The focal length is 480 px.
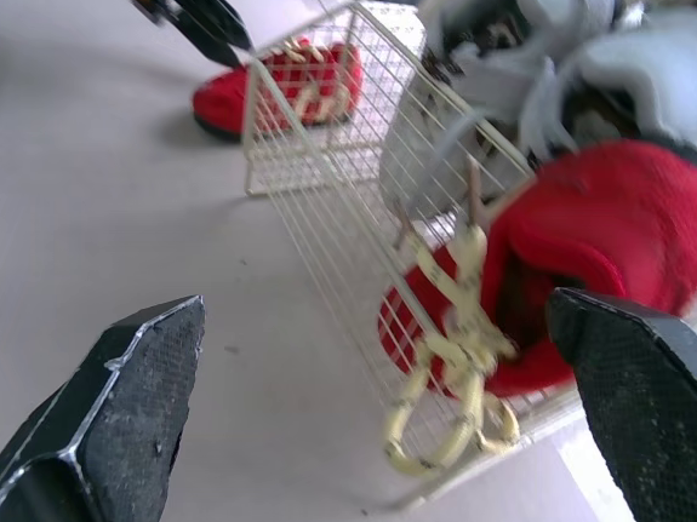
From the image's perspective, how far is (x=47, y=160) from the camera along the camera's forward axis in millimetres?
334

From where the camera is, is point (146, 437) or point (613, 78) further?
point (613, 78)

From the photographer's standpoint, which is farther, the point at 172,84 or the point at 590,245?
the point at 172,84

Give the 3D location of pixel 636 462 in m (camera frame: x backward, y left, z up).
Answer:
(-0.074, -0.045, -0.031)

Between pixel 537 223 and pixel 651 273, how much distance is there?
0.029 metres

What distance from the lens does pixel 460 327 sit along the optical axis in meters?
0.144

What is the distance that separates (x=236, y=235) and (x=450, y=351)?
0.221 m

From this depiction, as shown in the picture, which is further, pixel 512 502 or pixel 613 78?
pixel 512 502

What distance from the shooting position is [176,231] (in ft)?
1.039

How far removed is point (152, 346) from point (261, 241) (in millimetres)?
254

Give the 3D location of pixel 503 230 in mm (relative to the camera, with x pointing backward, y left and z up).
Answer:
(-141, -46, 9)

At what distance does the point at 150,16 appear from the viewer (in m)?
0.393

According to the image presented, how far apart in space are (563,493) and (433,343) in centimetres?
17.5

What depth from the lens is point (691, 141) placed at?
0.156m

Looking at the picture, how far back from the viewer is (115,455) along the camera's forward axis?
63 millimetres

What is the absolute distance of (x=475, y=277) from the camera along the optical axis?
0.146m

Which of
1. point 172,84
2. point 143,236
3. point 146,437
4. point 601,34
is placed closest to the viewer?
point 146,437

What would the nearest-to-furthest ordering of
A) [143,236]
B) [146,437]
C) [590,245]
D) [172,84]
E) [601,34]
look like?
1. [146,437]
2. [590,245]
3. [601,34]
4. [143,236]
5. [172,84]

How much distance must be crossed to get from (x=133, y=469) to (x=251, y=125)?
0.302 m

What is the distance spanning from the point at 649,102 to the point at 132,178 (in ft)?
1.038

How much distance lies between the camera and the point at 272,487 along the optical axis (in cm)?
22.7

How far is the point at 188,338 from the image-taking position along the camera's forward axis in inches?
3.61

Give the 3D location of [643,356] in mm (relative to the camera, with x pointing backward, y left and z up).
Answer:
(-73, -45, -15)
